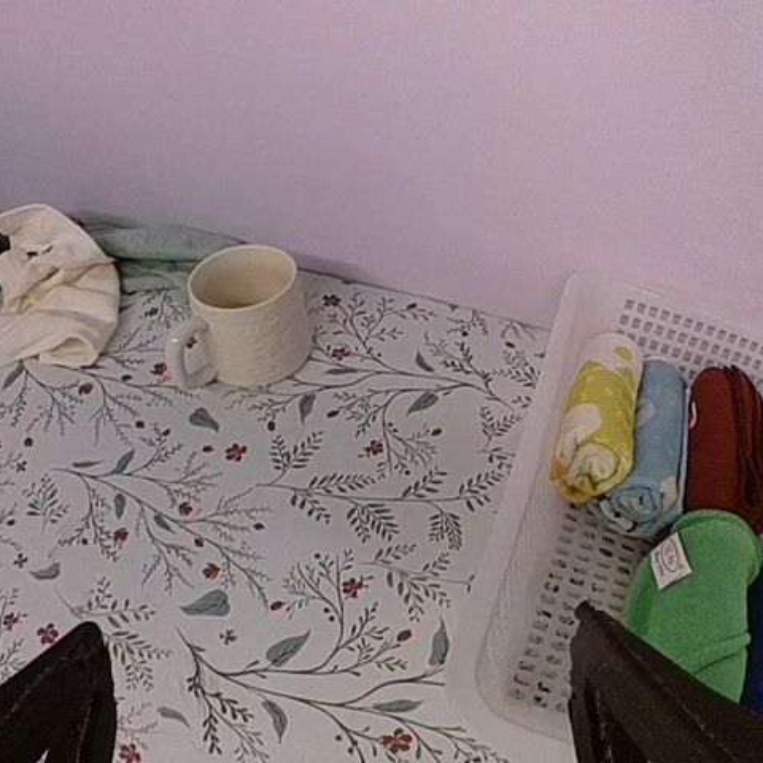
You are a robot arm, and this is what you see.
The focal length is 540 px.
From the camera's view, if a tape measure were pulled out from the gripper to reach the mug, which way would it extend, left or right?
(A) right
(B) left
(B)
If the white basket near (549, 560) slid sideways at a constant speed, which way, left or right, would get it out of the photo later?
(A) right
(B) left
(B)
